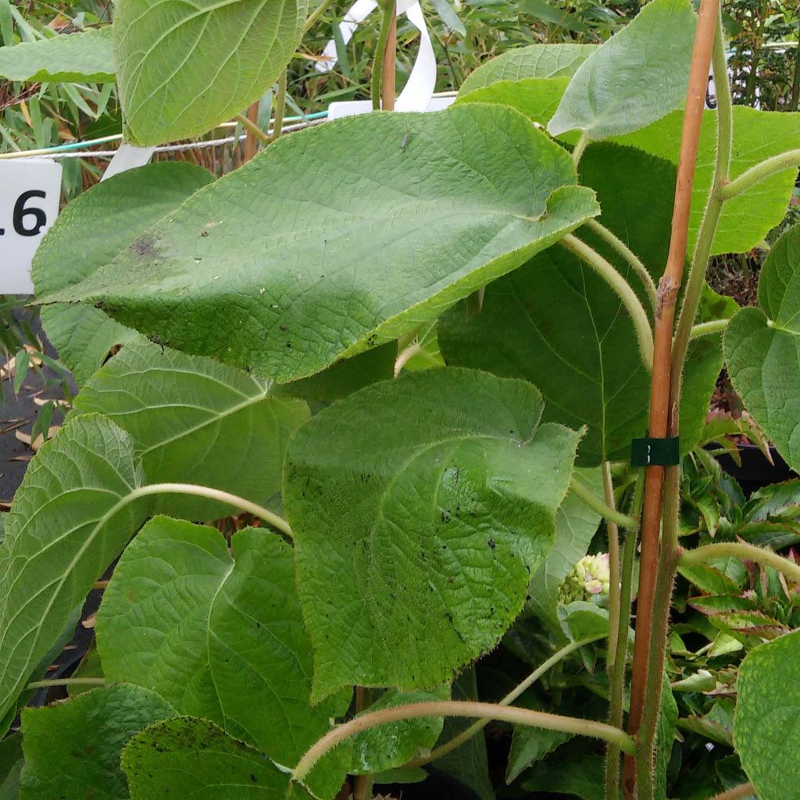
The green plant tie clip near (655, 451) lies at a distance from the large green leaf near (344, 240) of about 17.7 centimeters.
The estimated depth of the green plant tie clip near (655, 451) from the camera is 60.0 centimeters.
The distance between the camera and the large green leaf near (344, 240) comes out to 55.6 centimeters.
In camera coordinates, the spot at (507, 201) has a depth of 58.0 centimeters.
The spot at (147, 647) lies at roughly 70.3 centimeters from the camera.
